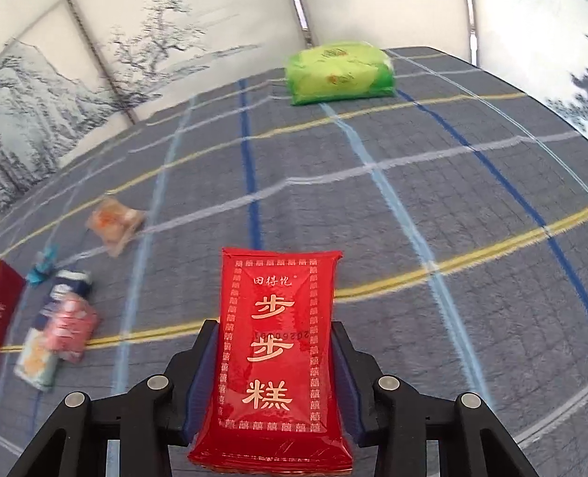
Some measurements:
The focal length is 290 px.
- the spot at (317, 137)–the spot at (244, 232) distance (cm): 13.5
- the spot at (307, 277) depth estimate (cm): 12.5
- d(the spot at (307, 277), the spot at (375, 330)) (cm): 5.2
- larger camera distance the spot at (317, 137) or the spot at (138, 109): spot at (138, 109)
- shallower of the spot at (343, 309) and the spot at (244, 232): spot at (343, 309)
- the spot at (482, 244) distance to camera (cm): 15.9
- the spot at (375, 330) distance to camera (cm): 14.2
